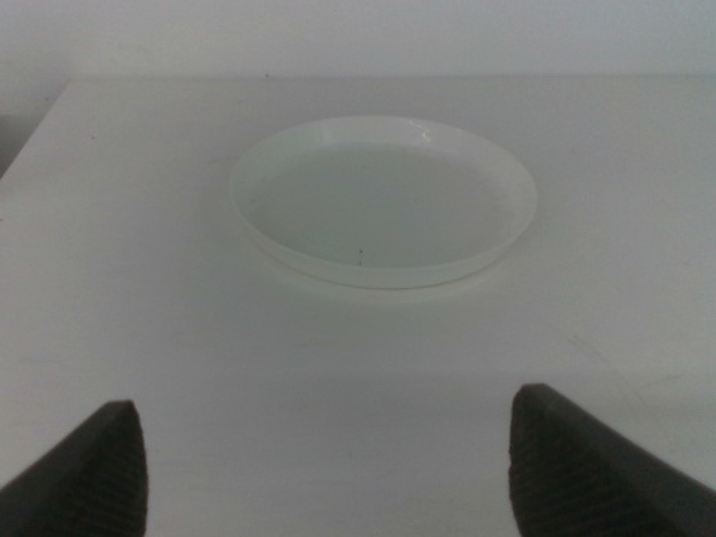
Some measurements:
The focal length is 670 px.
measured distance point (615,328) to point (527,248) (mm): 74
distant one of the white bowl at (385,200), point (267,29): point (267,29)
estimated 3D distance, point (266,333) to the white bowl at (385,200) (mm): 138
